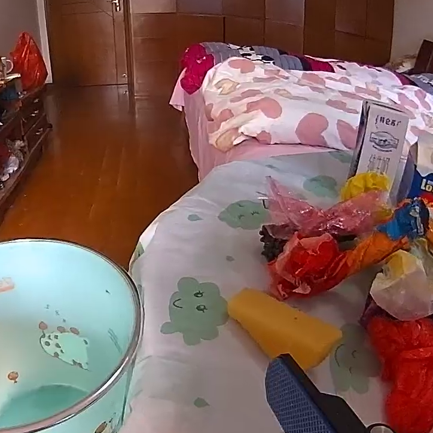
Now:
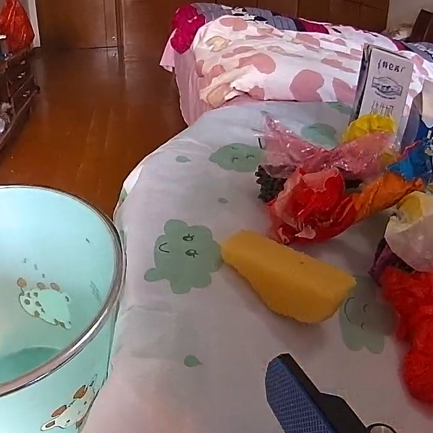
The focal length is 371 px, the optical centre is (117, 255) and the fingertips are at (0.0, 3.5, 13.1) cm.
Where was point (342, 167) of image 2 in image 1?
[337, 226]
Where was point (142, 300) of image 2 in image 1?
[158, 350]
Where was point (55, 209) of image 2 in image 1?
[78, 262]
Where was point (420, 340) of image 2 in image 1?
[400, 381]
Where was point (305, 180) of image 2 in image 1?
[302, 244]
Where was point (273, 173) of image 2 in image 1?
[275, 233]
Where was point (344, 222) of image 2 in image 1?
[338, 276]
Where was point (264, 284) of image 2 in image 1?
[263, 337]
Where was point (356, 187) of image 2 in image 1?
[351, 241]
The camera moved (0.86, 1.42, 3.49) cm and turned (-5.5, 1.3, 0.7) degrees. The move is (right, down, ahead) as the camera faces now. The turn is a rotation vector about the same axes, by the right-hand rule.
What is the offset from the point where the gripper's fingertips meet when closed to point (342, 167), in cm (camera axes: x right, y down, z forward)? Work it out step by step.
Match in image 1: (337, 226)
Lens distortion: too large to triangulate
Depth ≈ 24.5 cm
Right of the camera ≈ 17.6 cm
Down from the camera ≈ -6.8 cm
Offset = (right, down, depth) − fingertips = (17.6, -6.8, 24.5) − (0.0, 3.5, 13.1) = (17.6, -10.3, 11.4) cm
Would the fingertips close on that exact spot? no
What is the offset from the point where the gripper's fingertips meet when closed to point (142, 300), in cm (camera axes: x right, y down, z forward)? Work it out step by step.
Match in image 1: (158, 350)
Lens distortion: too large to triangulate
Depth ≈ 21.1 cm
Right of the camera = (x − centre x) × depth ÷ focal length = (142 − 117) × 21.1 ÷ 371 = 1.4 cm
Down from the camera = (y − centre y) × depth ÷ focal length = (300 − 255) × 21.1 ÷ 371 = 2.6 cm
Offset = (right, down, depth) − fingertips = (1.4, 2.6, 21.1) − (0.0, 3.5, 13.1) = (1.4, -0.9, 8.0) cm
Would the fingertips close on that exact spot? no
